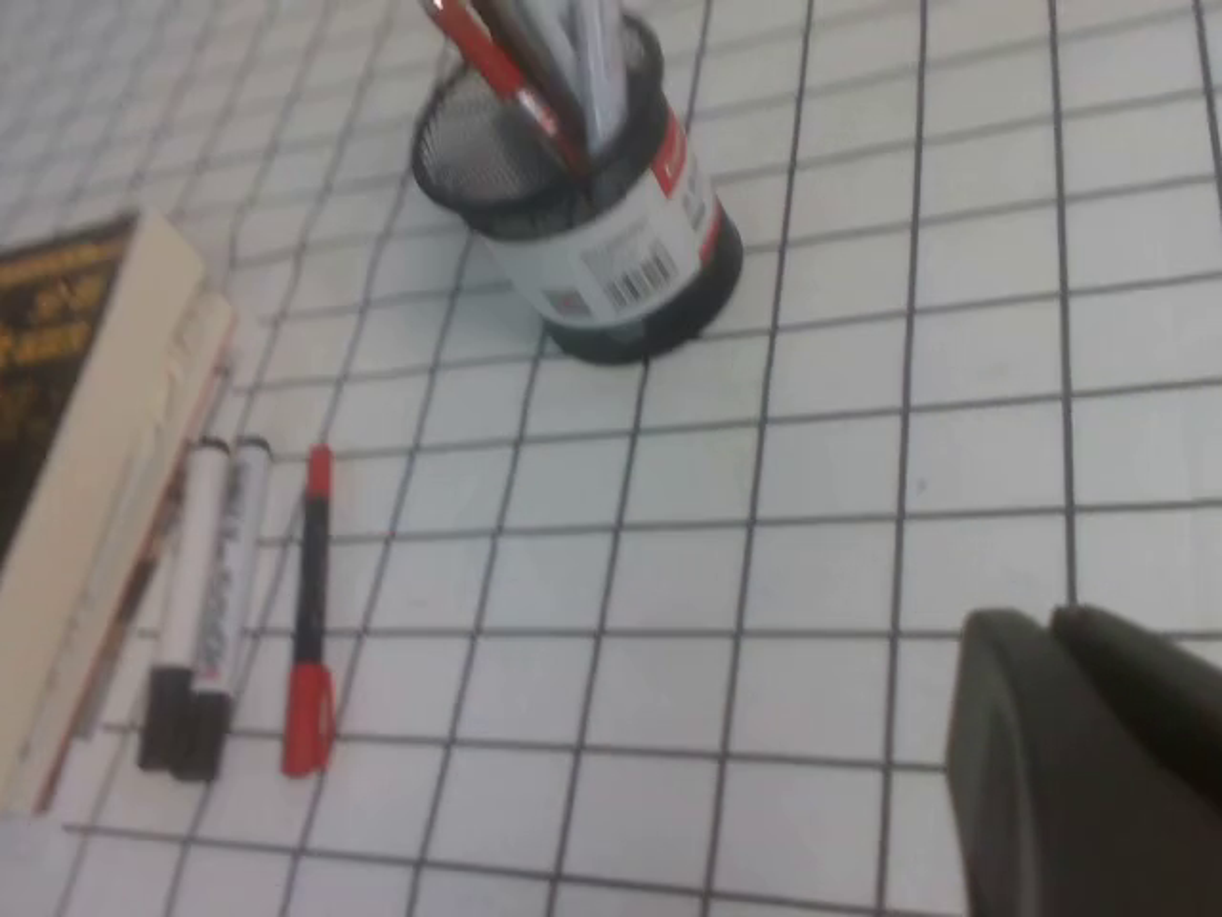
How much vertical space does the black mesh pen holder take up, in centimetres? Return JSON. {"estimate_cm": 9.5}
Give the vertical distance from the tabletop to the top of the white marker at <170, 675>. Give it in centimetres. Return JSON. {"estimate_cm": 1.5}
